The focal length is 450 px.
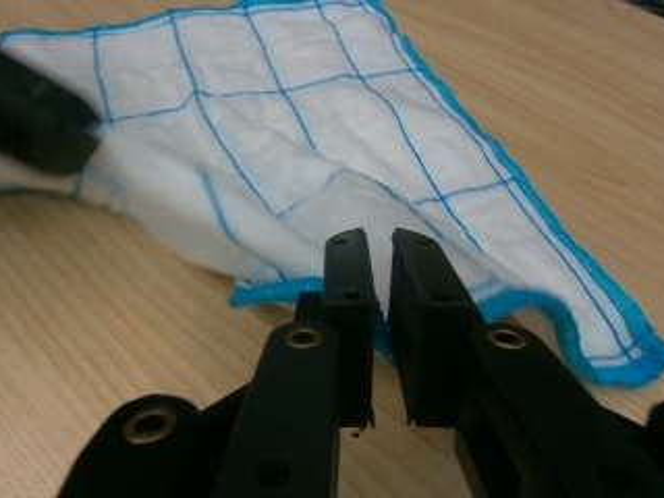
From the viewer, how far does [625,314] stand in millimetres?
168

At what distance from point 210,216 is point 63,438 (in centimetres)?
8.4

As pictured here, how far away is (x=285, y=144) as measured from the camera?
210 millimetres

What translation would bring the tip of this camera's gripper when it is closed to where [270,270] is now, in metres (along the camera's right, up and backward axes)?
(-0.031, -0.001, -0.050)

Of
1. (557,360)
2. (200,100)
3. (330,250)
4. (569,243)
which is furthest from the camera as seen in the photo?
(200,100)

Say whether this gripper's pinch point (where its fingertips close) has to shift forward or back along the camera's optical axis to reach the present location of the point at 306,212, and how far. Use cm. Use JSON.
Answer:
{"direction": "forward", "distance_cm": 6.4}

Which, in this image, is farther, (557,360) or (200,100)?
(200,100)

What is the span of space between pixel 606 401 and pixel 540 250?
0.062 meters

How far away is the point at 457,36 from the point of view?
290 mm

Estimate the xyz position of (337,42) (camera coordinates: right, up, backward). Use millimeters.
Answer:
(3, 127, -276)

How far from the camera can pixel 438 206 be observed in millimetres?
196

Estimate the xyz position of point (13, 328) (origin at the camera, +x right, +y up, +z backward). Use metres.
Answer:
(-0.111, -0.028, -0.156)

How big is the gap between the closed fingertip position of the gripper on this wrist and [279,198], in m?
0.090

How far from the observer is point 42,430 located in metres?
0.138

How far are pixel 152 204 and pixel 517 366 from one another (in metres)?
0.149

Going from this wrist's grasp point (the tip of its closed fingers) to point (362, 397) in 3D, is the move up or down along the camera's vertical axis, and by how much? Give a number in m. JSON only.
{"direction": "down", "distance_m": 0.019}

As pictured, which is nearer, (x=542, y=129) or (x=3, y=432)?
(x=3, y=432)

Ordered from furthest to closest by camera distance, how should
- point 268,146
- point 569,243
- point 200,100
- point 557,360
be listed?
point 200,100 > point 268,146 > point 569,243 > point 557,360

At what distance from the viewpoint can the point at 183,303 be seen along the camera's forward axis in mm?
166

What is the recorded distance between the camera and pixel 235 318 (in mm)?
163

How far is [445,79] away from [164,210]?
0.582 ft

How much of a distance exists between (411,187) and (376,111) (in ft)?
0.178

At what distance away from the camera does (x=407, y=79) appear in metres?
0.253

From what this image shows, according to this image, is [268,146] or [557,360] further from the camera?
[268,146]

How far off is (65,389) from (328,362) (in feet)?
0.398

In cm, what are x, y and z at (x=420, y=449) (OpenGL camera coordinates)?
(2.8, -6.3, -14.1)

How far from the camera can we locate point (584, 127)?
0.793 ft
